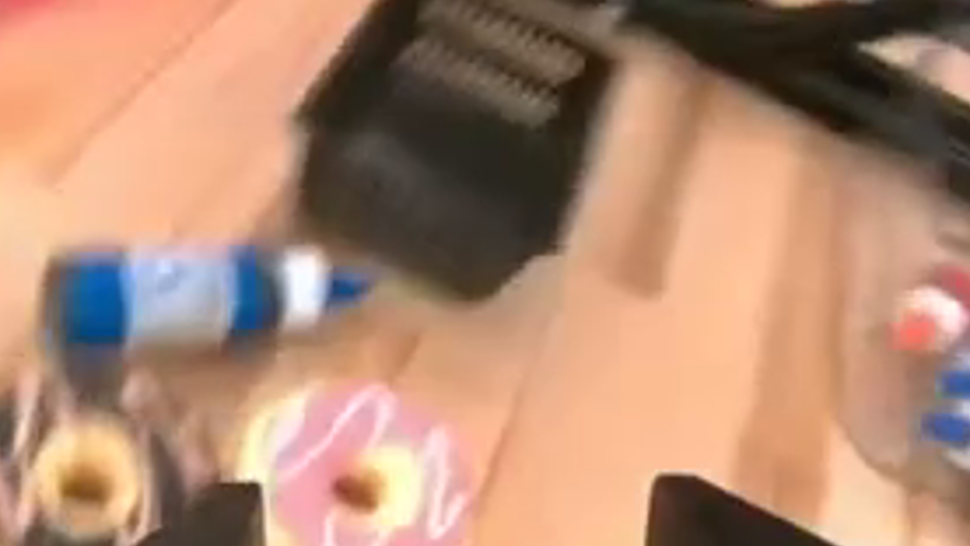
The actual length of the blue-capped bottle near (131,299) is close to 0.12 metres.
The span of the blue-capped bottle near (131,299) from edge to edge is 0.03 metres.
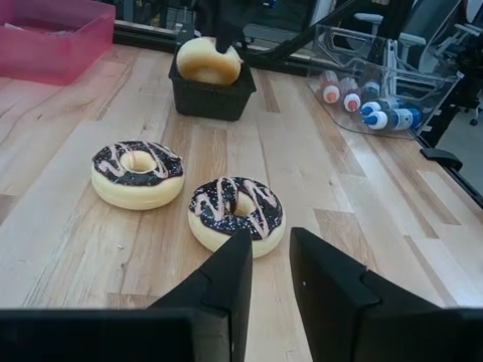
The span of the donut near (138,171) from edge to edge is 0.08 metres.
